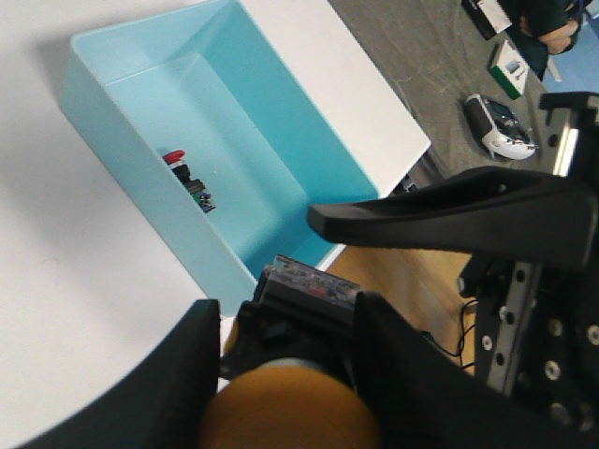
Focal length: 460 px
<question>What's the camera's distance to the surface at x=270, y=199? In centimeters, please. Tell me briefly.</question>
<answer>Roughly 61 centimeters from the viewpoint.</answer>
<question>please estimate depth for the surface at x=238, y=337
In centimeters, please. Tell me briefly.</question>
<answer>Estimated at 12 centimeters.</answer>
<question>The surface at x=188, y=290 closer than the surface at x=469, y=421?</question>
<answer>Nope.</answer>
